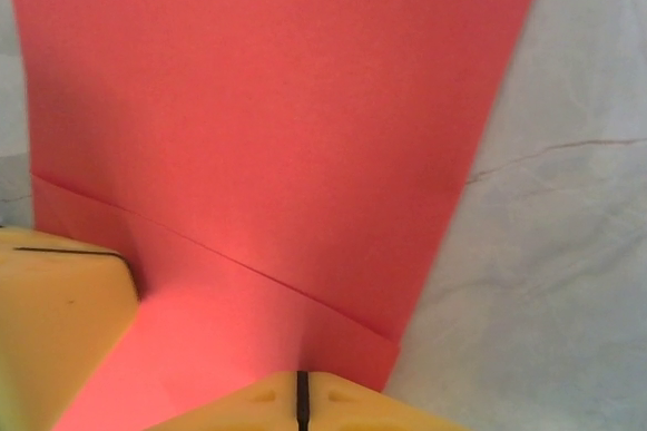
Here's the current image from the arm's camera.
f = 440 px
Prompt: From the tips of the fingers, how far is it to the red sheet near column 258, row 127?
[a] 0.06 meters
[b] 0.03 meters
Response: a

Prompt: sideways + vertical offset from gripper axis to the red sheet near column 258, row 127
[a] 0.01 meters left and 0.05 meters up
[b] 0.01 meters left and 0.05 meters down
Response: a

